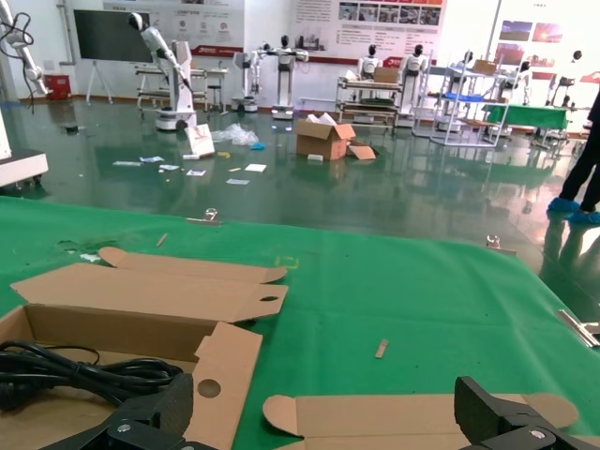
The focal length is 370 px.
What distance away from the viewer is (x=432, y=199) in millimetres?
3210

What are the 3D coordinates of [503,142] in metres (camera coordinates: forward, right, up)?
(5.351, 2.964, 1.240)

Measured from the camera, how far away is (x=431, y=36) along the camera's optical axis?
207.84 inches

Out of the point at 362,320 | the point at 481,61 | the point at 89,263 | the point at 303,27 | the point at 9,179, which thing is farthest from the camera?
the point at 303,27

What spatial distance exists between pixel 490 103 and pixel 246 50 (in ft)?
11.591

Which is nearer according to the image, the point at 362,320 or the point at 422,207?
the point at 362,320

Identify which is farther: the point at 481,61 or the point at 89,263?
the point at 481,61

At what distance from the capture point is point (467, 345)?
0.462m

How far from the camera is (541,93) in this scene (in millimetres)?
5132

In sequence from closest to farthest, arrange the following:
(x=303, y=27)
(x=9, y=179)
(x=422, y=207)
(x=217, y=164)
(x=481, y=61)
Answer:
1. (x=9, y=179)
2. (x=422, y=207)
3. (x=217, y=164)
4. (x=481, y=61)
5. (x=303, y=27)

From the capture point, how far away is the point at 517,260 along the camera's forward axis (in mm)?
677

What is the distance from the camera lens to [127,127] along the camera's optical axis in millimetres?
4759

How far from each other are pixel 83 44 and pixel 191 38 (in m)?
1.648

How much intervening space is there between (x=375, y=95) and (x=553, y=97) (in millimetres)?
2466

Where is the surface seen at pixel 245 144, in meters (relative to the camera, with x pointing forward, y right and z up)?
(4.400, -0.680, 0.989)

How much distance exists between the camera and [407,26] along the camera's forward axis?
17.384 feet

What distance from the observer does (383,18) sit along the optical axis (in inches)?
208.77

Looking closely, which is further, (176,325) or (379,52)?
(379,52)

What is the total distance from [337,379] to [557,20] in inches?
252.05

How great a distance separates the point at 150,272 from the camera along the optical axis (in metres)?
0.558

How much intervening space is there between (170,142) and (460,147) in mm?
3705

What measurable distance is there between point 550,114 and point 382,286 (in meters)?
5.385

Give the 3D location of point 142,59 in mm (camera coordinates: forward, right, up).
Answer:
(5481, -2394, 2528)
